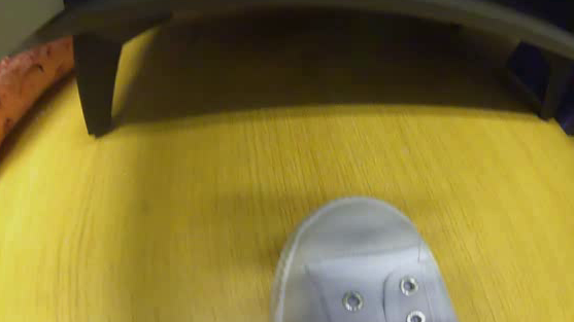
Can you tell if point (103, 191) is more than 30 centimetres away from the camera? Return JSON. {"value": false}
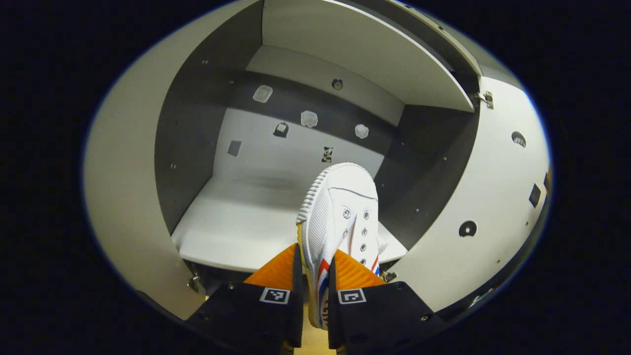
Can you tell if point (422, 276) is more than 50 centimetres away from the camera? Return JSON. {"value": false}
